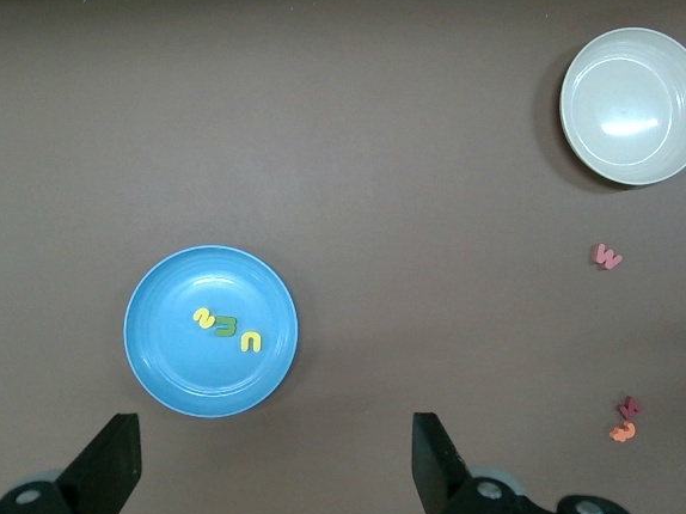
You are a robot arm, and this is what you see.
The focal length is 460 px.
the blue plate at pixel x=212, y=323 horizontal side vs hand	Left
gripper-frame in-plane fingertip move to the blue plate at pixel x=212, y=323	10 cm to the left and 6 cm down
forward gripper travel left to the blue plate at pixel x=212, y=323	38 cm
